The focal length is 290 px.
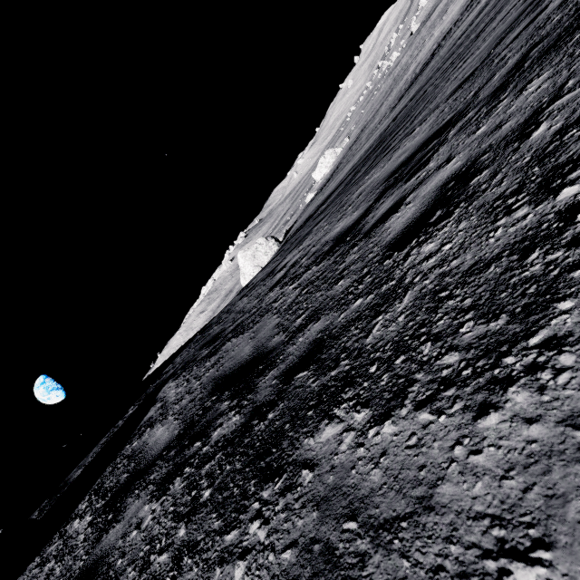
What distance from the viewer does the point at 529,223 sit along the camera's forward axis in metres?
1.26

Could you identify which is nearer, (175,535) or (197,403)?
(175,535)

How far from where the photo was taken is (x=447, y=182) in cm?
242

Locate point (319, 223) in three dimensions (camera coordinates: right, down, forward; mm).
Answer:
(764, -1728, 7523)

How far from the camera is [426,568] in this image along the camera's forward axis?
646 millimetres

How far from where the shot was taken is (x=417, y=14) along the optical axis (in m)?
70.9

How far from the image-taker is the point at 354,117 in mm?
70812

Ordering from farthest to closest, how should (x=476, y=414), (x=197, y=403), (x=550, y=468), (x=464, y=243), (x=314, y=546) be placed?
(x=197, y=403) > (x=464, y=243) > (x=314, y=546) > (x=476, y=414) > (x=550, y=468)

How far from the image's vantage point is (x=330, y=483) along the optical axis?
1047 millimetres

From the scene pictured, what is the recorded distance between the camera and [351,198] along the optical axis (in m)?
6.34

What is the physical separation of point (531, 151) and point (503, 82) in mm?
2312

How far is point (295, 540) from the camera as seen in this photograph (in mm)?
974

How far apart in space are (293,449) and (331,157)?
179 feet

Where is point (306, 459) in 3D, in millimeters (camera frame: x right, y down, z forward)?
(72, 731, 1254)

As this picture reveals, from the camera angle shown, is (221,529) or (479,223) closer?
(221,529)

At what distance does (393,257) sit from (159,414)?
15.1 ft

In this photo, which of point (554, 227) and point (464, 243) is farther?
point (464, 243)

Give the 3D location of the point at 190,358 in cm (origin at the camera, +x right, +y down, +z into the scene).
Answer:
(-248, 171, 724)

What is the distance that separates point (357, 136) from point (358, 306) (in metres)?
45.5

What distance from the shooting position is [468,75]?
5.65m

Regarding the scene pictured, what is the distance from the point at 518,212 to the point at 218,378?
357cm

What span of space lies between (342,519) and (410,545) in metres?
0.25

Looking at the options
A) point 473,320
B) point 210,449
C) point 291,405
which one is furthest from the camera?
point 210,449
